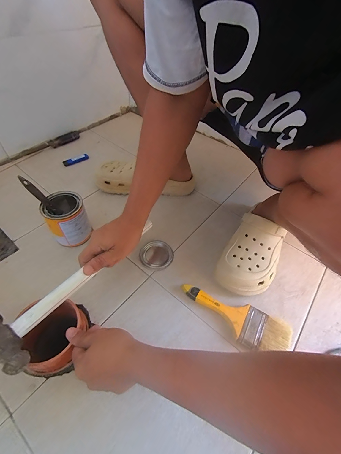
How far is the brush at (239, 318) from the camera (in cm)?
41.9
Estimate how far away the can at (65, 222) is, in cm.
49.8
